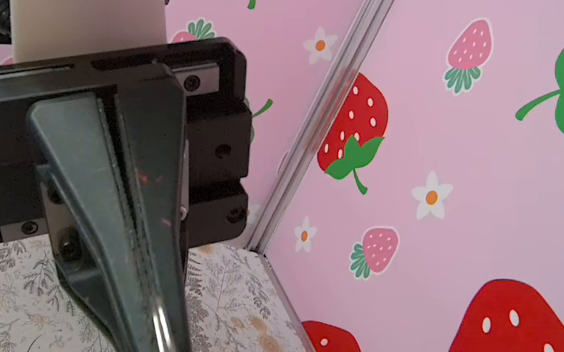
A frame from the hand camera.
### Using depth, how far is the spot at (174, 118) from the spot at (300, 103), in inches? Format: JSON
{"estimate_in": 31.5}

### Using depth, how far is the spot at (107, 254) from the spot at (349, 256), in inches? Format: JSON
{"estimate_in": 28.7}

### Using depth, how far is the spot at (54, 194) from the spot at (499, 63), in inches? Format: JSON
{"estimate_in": 26.0}

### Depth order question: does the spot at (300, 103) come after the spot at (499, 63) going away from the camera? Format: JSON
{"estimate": true}

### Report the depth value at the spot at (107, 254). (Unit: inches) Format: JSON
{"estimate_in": 4.3}

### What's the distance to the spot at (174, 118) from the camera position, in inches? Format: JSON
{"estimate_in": 5.3}

